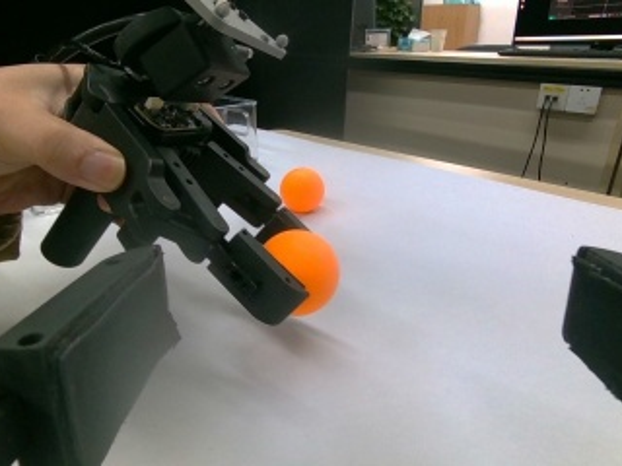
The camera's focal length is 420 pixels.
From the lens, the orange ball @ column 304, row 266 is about 7.3in away.
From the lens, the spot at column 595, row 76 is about 49.2in away.
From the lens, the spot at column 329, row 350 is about 8.5in away.
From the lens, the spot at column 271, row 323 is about 7.0in away.
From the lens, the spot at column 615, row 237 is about 12.5in away.
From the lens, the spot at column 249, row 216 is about 9.0in away.
